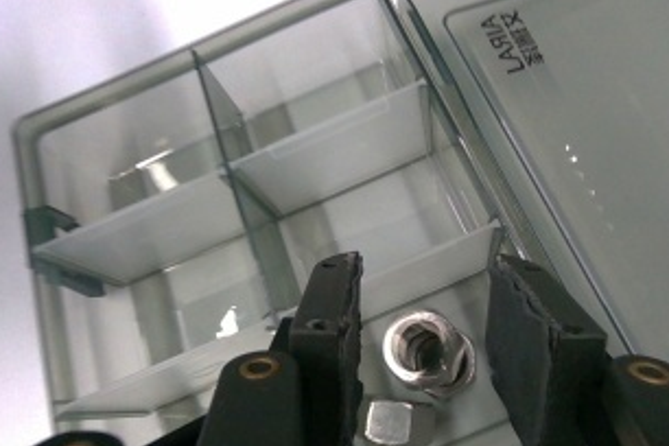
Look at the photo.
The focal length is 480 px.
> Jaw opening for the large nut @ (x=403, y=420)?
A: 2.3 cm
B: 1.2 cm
B
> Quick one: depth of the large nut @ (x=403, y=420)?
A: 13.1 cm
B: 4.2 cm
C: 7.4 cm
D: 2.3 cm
A
